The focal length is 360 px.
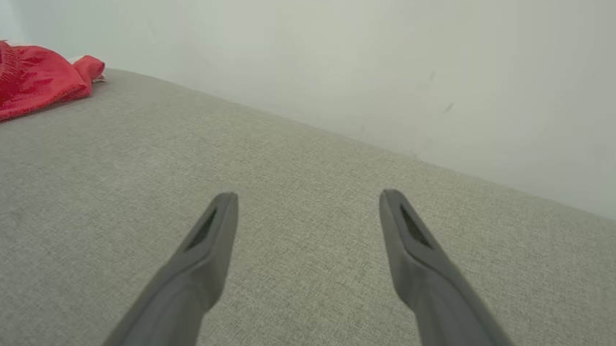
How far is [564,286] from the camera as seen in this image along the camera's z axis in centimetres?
22.3

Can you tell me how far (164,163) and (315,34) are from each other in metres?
0.32

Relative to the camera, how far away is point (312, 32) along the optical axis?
517 mm

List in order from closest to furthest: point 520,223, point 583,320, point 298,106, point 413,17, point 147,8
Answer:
point 583,320 < point 520,223 < point 413,17 < point 298,106 < point 147,8

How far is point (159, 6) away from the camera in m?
0.65

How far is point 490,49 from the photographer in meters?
0.41

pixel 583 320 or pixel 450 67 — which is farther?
pixel 450 67

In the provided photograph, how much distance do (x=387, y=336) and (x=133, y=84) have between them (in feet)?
1.45

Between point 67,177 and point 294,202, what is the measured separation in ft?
0.60

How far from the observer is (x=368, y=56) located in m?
0.49

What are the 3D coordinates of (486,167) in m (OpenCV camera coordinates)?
(0.247, -0.007, 0.480)

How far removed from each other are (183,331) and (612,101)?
1.580 ft

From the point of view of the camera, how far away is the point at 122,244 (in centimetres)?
23.0

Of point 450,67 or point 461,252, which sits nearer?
point 461,252

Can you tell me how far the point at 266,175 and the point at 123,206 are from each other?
0.355ft

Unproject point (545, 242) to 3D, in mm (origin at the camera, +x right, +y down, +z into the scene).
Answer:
(179, 53, 259)

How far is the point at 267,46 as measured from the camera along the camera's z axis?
57.1 centimetres

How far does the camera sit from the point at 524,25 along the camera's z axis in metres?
0.38

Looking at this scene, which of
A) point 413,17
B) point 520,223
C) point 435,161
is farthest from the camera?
point 435,161

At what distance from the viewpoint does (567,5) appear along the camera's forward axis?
0.35 meters

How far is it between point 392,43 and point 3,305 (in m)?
0.46

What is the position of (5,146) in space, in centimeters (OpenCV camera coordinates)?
(-27.7, -2.4, 32.5)

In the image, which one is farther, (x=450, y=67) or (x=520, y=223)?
(x=450, y=67)
